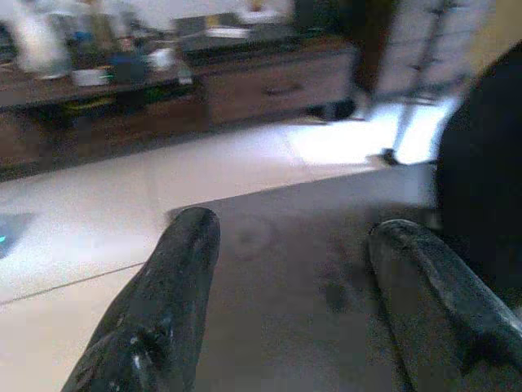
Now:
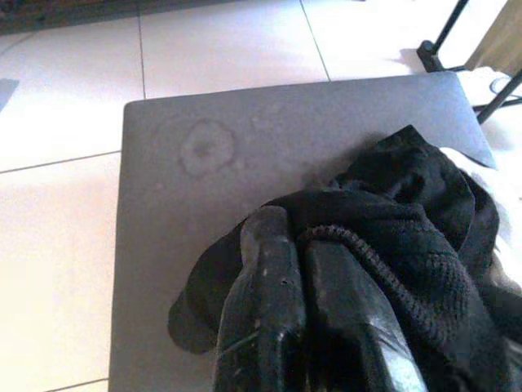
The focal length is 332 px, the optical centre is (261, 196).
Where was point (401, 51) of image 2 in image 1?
[366, 157]
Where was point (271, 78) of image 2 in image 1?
[265, 188]
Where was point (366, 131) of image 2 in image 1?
[372, 208]
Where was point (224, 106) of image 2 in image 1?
[255, 203]
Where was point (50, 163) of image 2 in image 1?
[66, 286]
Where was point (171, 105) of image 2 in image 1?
[210, 207]
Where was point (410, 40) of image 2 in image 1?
[370, 148]
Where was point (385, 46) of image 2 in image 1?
[352, 154]
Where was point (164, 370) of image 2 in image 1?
out of view
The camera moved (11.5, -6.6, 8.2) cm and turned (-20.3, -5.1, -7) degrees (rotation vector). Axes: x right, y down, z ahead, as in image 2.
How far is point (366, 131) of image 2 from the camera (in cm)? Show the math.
Same point in image 1: (372, 208)
Lens distortion: small
Without the rotation = (372, 208) rotated by (20.3, 5.1, 7) degrees = (417, 102)
Parallax in x = 417 − 366 = 51 px
Pixels from centre = 417 − 261 = 156 px
Depth = (focal length × move right − pixels from centre × move ahead) / parallax = (332 × 11.5 − 156 × 8.2) / 51 = (3818 − 1279.2) / 51 = 2538.8 / 51 = 49.8 cm
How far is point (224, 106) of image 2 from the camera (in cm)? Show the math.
Same point in image 1: (255, 203)
Lens distortion: small
Without the rotation = (255, 203) rotated by (20.3, 5.1, 7) degrees = (292, 82)
Parallax in x = 292 − 224 = 68 px
Pixels from centre = 292 − 261 = 31 px
Depth = (focal length × move right − pixels from centre × move ahead) / parallax = (332 × 11.5 − 31 × 8.2) / 68 = (3818 − 254.2) / 68 = 3563.8 / 68 = 52.4 cm
